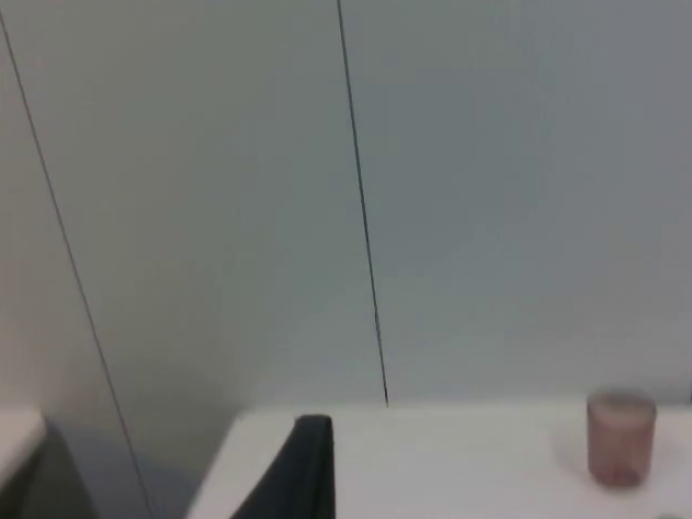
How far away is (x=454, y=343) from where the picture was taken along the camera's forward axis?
34.03 inches

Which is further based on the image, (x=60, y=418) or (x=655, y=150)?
(x=60, y=418)

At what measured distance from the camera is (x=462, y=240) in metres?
0.80

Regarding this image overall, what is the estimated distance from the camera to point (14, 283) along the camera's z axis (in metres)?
0.85

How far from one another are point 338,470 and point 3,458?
43.0cm

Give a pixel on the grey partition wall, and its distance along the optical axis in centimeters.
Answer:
[489,194], 77.1 centimeters

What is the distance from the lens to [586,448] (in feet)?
2.59

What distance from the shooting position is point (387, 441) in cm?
84.1

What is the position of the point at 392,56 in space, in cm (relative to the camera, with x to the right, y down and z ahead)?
(4.8, -21.0, 70.3)

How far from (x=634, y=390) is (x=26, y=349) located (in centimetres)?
79.4

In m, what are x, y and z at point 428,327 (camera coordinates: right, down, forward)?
(0.105, 0.087, 0.857)

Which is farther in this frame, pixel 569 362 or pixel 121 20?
pixel 569 362

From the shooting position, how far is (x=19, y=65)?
74.3 cm

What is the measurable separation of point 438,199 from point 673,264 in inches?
11.19

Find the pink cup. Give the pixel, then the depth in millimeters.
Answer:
[622,436], 689 millimeters

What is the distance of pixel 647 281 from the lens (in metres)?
0.80

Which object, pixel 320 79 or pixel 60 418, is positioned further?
pixel 60 418

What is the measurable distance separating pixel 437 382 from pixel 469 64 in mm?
412

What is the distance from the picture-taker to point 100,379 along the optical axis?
908mm
